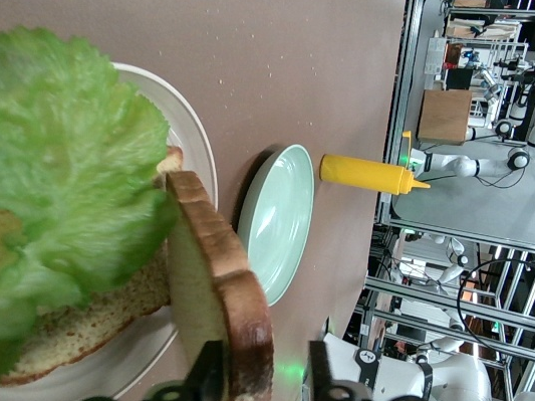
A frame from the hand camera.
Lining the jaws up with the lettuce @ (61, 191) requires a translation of 93 mm to the left and 72 mm up.
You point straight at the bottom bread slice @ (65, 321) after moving 111 mm to the left and 1 mm up.
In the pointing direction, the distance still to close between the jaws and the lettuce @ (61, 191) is 16 mm.
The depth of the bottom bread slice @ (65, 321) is 208 mm.
